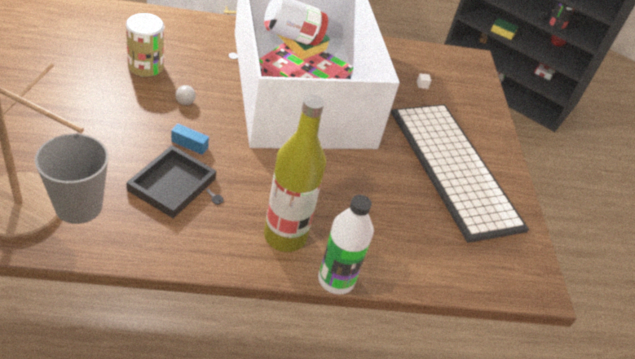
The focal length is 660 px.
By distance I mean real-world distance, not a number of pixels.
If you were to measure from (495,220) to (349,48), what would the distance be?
1.776 ft

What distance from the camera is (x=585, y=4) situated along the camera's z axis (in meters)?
2.622

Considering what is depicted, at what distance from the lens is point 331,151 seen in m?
1.308

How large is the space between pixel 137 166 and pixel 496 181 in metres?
0.687

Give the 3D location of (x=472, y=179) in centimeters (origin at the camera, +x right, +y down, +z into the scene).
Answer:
(30.2, 0.0, 129.5)

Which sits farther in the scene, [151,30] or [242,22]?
[242,22]

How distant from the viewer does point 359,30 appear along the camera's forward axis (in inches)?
56.69

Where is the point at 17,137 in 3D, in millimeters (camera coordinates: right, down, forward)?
(-545, -77, 1195)

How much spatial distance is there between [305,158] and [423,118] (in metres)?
0.500

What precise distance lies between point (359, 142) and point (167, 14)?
22.80 inches

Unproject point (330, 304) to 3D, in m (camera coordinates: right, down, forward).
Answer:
(0.021, 0.205, 1.090)

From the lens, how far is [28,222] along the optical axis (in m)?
1.055

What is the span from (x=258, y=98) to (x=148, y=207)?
27.4 centimetres

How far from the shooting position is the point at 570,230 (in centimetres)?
254.9

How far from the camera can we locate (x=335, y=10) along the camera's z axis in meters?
1.521

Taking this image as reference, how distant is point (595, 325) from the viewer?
2.258m

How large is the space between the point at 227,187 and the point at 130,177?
0.172m

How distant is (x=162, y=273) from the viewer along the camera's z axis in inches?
41.24

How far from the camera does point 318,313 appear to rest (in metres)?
2.103
